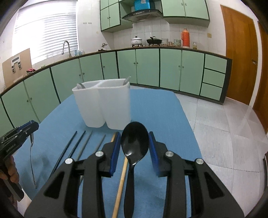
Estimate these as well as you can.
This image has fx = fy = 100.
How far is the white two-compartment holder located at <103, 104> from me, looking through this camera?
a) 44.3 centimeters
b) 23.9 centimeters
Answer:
b
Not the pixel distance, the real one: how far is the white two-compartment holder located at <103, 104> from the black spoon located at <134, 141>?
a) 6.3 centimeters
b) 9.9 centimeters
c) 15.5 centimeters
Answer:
c
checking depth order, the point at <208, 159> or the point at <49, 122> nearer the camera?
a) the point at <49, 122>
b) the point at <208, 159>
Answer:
a
